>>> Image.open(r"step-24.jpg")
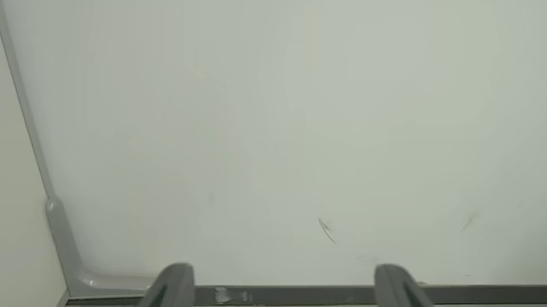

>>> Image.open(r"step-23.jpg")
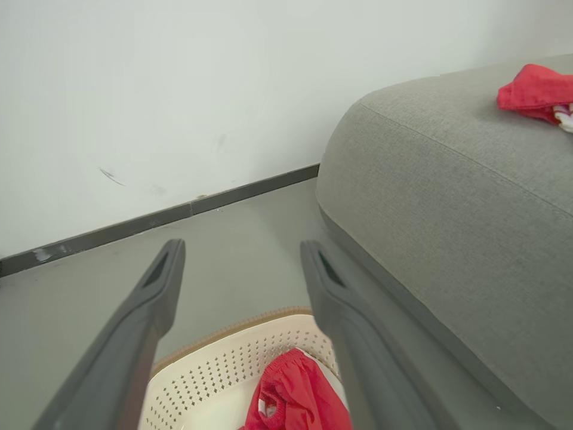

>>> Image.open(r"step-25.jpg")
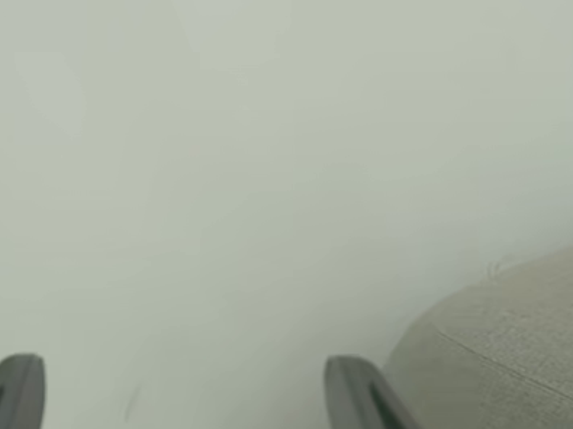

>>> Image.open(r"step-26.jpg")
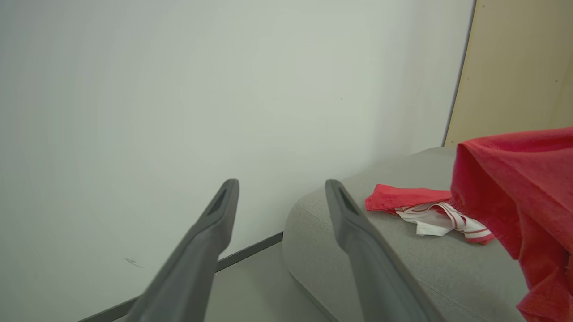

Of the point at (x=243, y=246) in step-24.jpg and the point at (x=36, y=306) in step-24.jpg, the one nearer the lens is the point at (x=36, y=306) in step-24.jpg.
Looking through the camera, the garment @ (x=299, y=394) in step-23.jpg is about 39.4 cm away.
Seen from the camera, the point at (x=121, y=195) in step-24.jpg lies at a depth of 84.4 cm.
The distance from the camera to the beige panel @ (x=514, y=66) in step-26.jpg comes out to 113.4 cm.
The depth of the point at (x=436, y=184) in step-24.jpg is 81.3 cm.
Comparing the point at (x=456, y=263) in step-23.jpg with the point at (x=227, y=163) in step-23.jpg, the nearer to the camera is the point at (x=456, y=263) in step-23.jpg.
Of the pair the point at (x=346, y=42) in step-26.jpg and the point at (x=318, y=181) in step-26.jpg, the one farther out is the point at (x=318, y=181) in step-26.jpg.
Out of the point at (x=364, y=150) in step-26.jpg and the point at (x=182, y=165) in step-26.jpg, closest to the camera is the point at (x=182, y=165) in step-26.jpg.
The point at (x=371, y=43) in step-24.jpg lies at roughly 73.2 cm from the camera.
